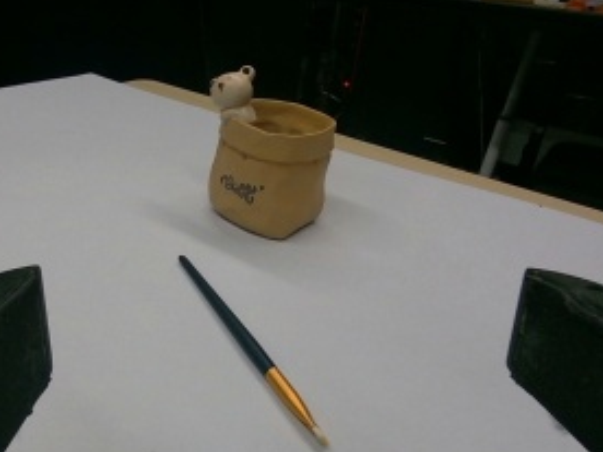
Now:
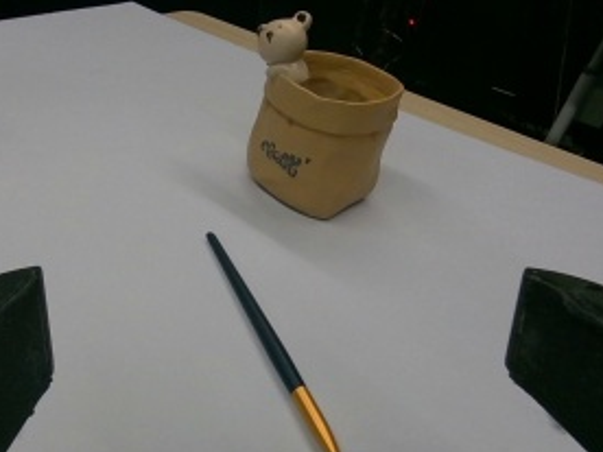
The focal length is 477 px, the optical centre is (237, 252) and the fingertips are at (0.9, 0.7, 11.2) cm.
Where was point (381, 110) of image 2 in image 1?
[319, 141]
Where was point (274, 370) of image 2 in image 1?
[248, 360]
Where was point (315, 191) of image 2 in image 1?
[271, 214]
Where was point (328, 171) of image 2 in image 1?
[280, 196]
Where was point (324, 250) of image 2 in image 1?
[285, 264]
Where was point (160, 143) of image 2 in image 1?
[127, 187]
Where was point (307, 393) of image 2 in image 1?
[278, 373]
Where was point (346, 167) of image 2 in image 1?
[295, 191]
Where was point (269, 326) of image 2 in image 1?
[243, 327]
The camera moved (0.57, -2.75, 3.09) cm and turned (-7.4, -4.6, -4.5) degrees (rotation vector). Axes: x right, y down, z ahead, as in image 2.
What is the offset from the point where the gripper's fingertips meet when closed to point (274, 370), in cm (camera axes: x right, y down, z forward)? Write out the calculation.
In image 1: (248, 360)
Lens distortion: small
With the camera's turn undone = (248, 360) rotated by (7.4, 4.6, 4.5) degrees = (280, 299)
Disparity in y = 299 - 370 = -71 px
Pixels from centre = 299 - 252 = 47 px
Depth = (focal length * move down - pixels from centre * move ahead) / disparity = (477 * (-2.75) - 47 * 3.09) / (-71) = (-1311.75 - 145.23) / (-71) = -1456.98 / (-71) = 20.5 cm
Right of the camera = (x - centre x) * depth / focal length = (274 - 237) * 20.5 / 477 = 1.6 cm
Down from the camera = (y - centre y) * depth / focal length = (370 - 252) * 20.5 / 477 = 5.1 cm
From the fingertips = (right, down, depth) - fingertips = (1.6, 5.1, 20.5) - (0.9, 0.7, 11.2) = (0.7, 4.4, 9.3) cm
Between the fingers? no
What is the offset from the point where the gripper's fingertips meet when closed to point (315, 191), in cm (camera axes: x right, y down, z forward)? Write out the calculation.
In image 1: (271, 214)
Lens distortion: small
With the camera's turn undone = (271, 214) rotated by (7.4, 4.6, 4.5) degrees = (316, 155)
Disparity in y = 155 - 191 = -36 px
Pixels from centre = 155 - 252 = -97 px
Depth = (focal length * move down - pixels from centre * move ahead) / disparity = (477 * (-2.75) - (-97) * 3.09) / (-36) = (-1311.75 - (-299.73)) / (-36) = -1012.02 / (-36) = 28.1 cm
Right of the camera = (x - centre x) * depth / focal length = (315 - 237) * 28.1 / 477 = 4.6 cm
Down from the camera = (y - centre y) * depth / focal length = (191 - 252) * 28.1 / 477 = -3.6 cm
From the fingertips = (right, down, depth) - fingertips = (4.6, -3.6, 28.1) - (0.9, 0.7, 11.2) = (3.7, -4.3, 16.9) cm
Between the fingers? no
